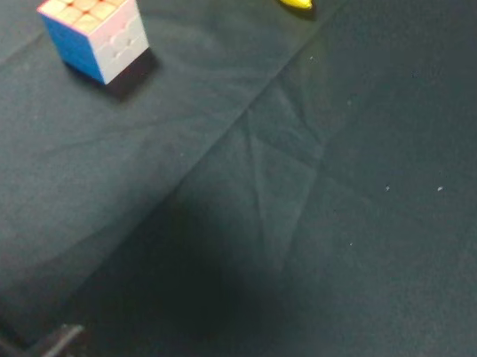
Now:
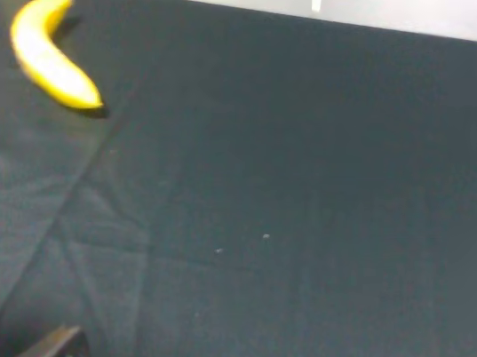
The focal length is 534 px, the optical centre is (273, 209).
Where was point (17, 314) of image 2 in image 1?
[194, 189]
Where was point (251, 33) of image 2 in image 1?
out of view
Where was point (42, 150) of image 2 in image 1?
[247, 39]
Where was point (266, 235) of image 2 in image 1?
[440, 187]
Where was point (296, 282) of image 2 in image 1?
[459, 245]
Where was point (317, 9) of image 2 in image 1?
out of view
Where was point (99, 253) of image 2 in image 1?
[275, 156]
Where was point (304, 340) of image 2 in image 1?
[451, 305]
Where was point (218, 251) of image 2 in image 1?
[387, 189]
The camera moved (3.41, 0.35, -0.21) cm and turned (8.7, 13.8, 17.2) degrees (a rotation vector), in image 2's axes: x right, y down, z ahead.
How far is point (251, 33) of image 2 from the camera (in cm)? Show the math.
Match in image 1: out of view, so can't triangulate
Depth: about 63.8 cm
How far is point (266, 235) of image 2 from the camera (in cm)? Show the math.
Match in image 1: (440, 187)
Lens distortion: small
Corrected for the turn = (440, 187) rotated by (-8.7, -13.8, -17.2) degrees = (307, 239)
Parallax in x = 307 - 266 = 41 px
Pixels from centre = 307 - 273 = 34 px
Depth = (focal length * move right - pixels from centre * move ahead) / parallax = (534 * 3.41 - 34 * (-0.21)) / 41 = (1820.94 - (-7.14)) / 41 = 1828.08 / 41 = 44.6 cm
